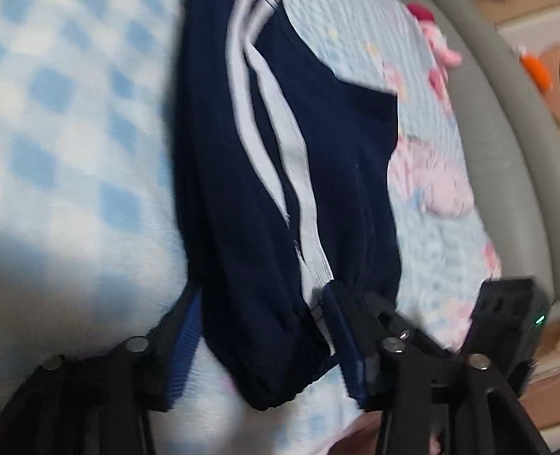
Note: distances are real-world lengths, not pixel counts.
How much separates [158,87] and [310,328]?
0.12 m

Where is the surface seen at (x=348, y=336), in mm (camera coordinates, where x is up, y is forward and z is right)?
(-34, 88, 21)

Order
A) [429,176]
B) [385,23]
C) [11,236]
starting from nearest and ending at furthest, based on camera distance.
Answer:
1. [11,236]
2. [429,176]
3. [385,23]

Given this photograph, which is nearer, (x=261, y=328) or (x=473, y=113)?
(x=261, y=328)

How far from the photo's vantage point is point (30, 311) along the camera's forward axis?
0.06 metres

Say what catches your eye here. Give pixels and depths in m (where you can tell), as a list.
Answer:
- navy garment (270, 155)
- blue checked blanket (26, 106): 0.064 m

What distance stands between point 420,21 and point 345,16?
0.62 meters

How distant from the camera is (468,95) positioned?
88.6cm

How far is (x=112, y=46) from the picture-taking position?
3.71 inches

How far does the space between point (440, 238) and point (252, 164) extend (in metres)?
0.44

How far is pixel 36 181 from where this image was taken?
0.215ft

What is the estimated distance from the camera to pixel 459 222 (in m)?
0.51

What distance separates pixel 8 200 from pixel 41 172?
0.01 metres

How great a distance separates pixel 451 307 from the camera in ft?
1.37

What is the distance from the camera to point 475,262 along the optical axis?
0.52m

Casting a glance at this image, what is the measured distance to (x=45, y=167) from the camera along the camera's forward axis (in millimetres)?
68

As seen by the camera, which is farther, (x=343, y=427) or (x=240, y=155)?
(x=343, y=427)

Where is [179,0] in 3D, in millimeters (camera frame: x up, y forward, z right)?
(134, 134, -58)
